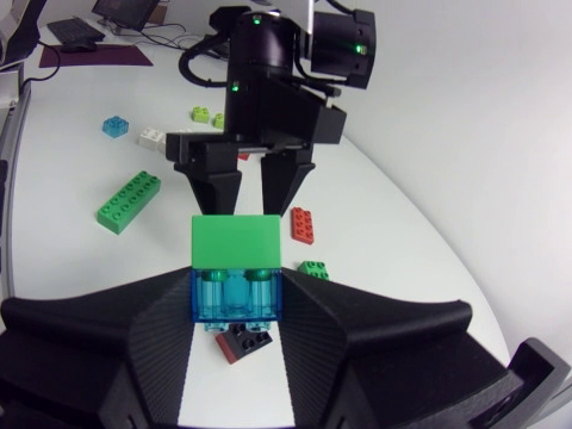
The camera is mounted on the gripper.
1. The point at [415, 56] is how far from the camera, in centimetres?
64.5
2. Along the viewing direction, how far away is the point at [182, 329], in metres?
0.077
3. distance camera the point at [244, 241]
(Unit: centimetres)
9.5
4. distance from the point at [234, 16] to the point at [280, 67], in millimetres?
62
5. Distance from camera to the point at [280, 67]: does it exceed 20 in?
no
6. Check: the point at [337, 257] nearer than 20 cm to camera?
no
